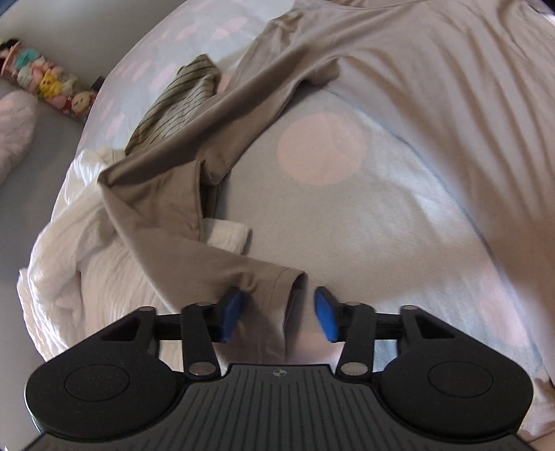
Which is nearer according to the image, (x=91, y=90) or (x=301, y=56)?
(x=301, y=56)

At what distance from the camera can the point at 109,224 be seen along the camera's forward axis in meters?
0.19

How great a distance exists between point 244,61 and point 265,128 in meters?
0.13

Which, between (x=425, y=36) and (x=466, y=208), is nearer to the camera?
(x=466, y=208)

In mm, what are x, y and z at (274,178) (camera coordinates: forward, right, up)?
(204, -4, 42)

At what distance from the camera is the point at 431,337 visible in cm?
7.1

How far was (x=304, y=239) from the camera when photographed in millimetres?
178

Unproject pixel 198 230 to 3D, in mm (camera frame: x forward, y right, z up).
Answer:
(189, -62, 0)

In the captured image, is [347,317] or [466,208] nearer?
[347,317]

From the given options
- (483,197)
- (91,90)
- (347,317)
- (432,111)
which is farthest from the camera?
(91,90)

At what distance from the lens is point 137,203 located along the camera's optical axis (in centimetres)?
19.1

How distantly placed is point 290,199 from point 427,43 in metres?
0.21

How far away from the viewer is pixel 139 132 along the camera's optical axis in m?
0.30

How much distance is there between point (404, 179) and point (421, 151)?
2.5cm

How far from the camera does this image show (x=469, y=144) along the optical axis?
137 millimetres

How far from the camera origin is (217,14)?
38.8 cm

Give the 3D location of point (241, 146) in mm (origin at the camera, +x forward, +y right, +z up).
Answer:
(223, -34, 76)

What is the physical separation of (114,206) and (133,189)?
0.094 ft

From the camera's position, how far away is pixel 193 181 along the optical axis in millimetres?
199

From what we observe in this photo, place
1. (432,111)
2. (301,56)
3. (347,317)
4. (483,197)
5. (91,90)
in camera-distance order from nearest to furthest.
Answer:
(347,317), (483,197), (432,111), (301,56), (91,90)

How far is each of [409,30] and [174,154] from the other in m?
0.27

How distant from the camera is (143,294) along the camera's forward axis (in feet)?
0.55

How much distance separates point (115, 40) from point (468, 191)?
2026mm
